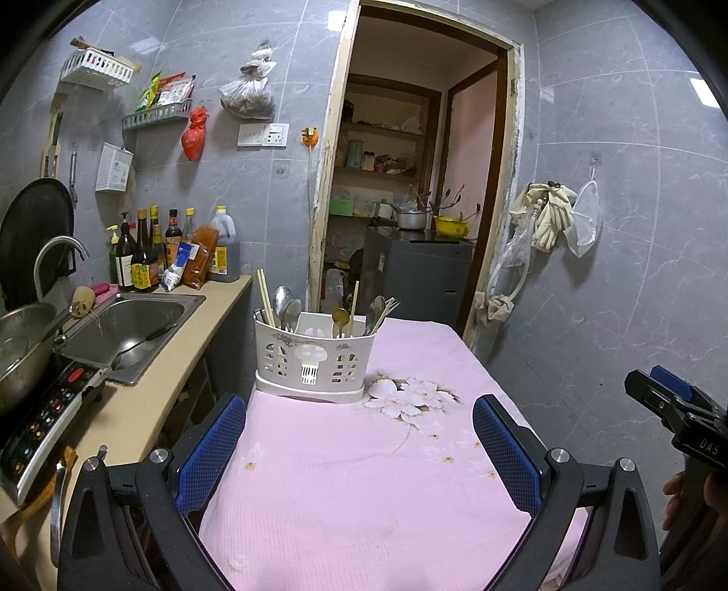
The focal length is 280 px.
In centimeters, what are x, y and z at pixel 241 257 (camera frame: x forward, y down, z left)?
(93.1, -21.5, 42.5)

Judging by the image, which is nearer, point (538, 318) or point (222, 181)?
point (222, 181)

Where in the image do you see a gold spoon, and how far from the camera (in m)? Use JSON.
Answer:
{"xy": [340, 317], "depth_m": 0.454}

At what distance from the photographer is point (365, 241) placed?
178.4 cm

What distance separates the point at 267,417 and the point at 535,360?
0.98 metres

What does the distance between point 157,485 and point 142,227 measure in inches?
36.00

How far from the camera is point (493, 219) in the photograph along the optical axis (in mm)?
1027

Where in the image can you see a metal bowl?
(21, 346)

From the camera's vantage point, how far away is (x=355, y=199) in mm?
2133

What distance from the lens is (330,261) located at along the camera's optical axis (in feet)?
7.18

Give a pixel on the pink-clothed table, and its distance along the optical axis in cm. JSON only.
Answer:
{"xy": [355, 478], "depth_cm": 31.7}

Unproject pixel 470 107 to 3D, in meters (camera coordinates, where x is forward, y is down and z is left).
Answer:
(1.372, -1.404, -0.737)

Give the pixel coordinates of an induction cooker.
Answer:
[46, 409]

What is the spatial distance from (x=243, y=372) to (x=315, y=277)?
0.52m

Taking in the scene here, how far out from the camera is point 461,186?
1626 millimetres

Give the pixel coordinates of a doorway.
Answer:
[410, 205]

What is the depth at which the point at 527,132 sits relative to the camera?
2.687 feet

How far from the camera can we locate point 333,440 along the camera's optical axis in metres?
0.37

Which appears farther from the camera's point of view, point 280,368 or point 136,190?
point 136,190

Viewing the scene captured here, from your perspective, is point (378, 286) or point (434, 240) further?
point (378, 286)

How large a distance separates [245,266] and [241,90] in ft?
2.06

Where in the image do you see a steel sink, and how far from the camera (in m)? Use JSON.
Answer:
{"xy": [123, 328], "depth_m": 0.646}

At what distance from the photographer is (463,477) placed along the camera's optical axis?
324mm
